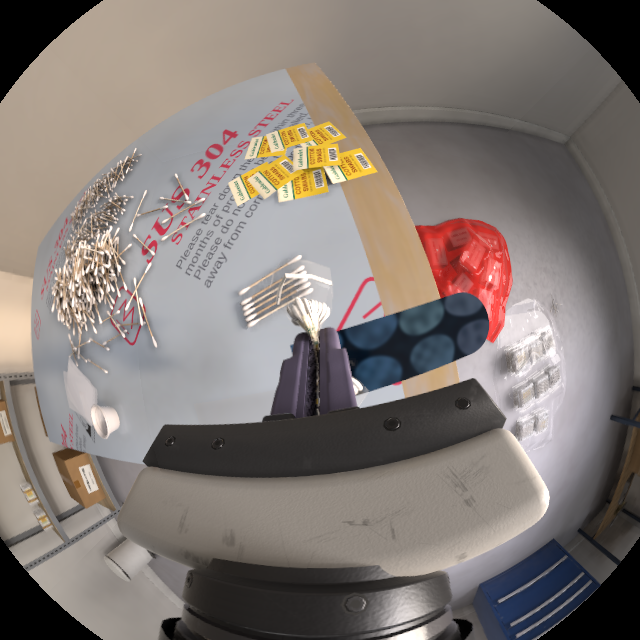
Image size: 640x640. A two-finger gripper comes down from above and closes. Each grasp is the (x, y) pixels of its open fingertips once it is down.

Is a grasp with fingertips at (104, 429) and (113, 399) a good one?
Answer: Yes

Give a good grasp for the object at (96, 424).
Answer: [[103, 395], [119, 441]]

